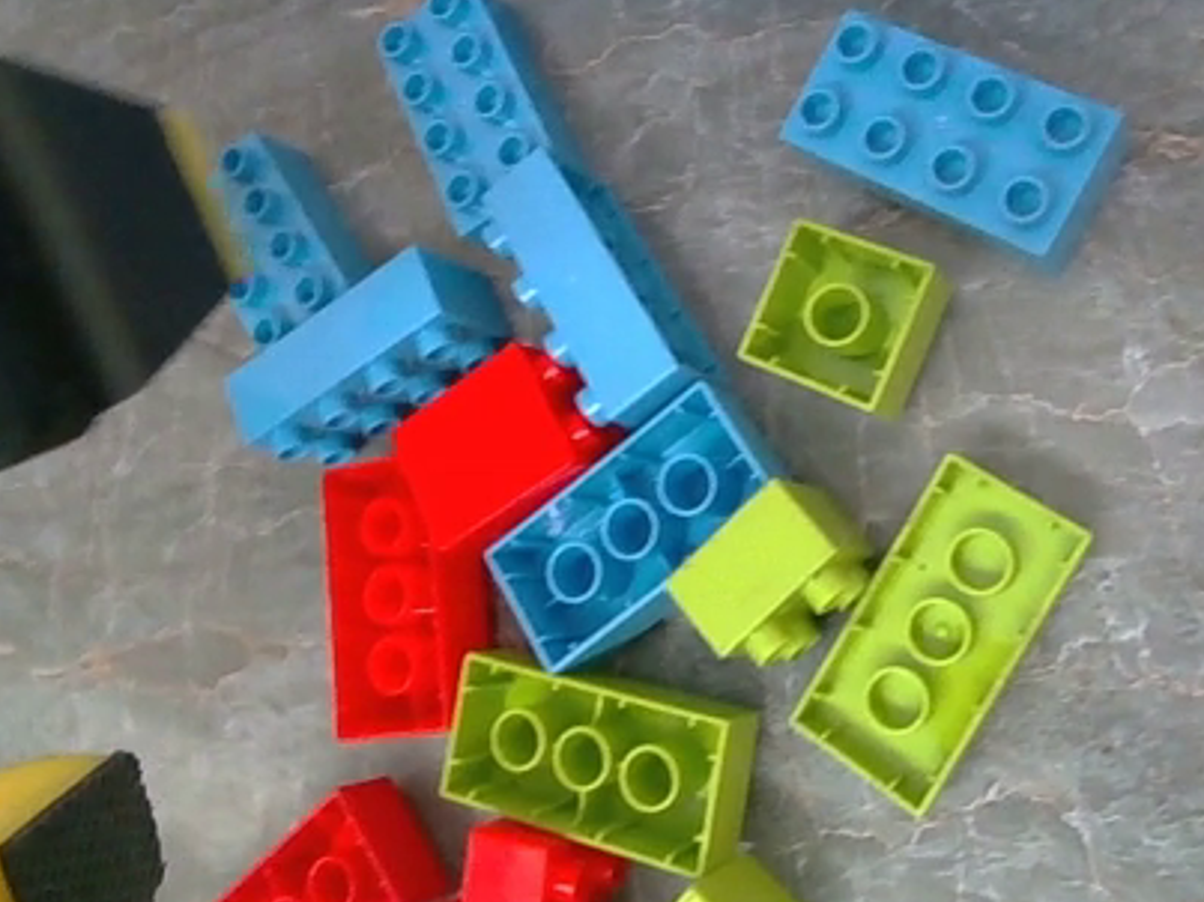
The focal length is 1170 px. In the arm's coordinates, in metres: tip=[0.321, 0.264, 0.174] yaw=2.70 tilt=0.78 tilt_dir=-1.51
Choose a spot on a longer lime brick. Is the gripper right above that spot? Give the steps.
Longer lime brick: at (939, 625)
Where the gripper would land: (1034, 694)
Error right in the picture ≈ -0.016 m
Error up in the picture ≈ 0.013 m
Picture right, in the arm's axes = (cos(yaw), sin(yaw)) = (cos(2.70), sin(2.70)) = (-0.904, 0.427)
Picture up, in the arm's axes = (-sin(yaw), cos(yaw)) = (-0.427, -0.904)
Move = error right × picture right + error up × picture up = -0.016 × (-0.904, 0.427) + 0.013 × (-0.427, -0.904) = (0.009, -0.019) m
Target = tip + move = (0.321, 0.264) + (0.009, -0.019) = (0.330, 0.245) m
Length of the move = √(0.009² + (-0.019)²) = 0.021 m
Lined up (within 0.02 m)? 0.021 ≥ 0.02, so no
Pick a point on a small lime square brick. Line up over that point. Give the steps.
Small lime square brick: at (841, 315)
Where the gripper would land: (1034, 694)
Error right in the picture ≈ -0.032 m
Error up in the picture ≈ 0.078 m
Picture right, in the arm's axes = (cos(yaw), sin(yaw)) = (cos(2.70), sin(2.70)) = (-0.904, 0.427)
Picture up, in the arm's axes = (-sin(yaw), cos(yaw)) = (-0.427, -0.904)
Move = error right × picture right + error up × picture up = -0.032 × (-0.904, 0.427) + 0.078 × (-0.427, -0.904) = (-0.004, -0.084) m
Target = tip + move = (0.321, 0.264) + (-0.004, -0.084) = (0.317, 0.180) m
Length of the move = √((-0.004)² + (-0.084)²) = 0.084 m
Already lined up (within 0.02 m)? 0.084 ≥ 0.02, so no
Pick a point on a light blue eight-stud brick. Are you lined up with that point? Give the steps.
Light blue eight-stud brick: at (951, 132)
Where the gripper would land: (1034, 694)
Error right in the picture ≈ -0.006 m
Error up in the picture ≈ 0.111 m
Picture right, in the arm's axes = (cos(yaw), sin(yaw)) = (cos(2.70), sin(2.70)) = (-0.904, 0.427)
Picture up, in the arm's axes = (-sin(yaw), cos(yaw)) = (-0.427, -0.904)
Move = error right × picture right + error up × picture up = -0.006 × (-0.904, 0.427) + 0.111 × (-0.427, -0.904) = (-0.042, -0.103) m
Target = tip + move = (0.321, 0.264) + (-0.042, -0.103) = (0.279, 0.161) m
Length of the move = √((-0.042)² + (-0.103)²) = 0.111 m
Lined up (within 0.02 m)? 0.111 ≥ 0.02, so no
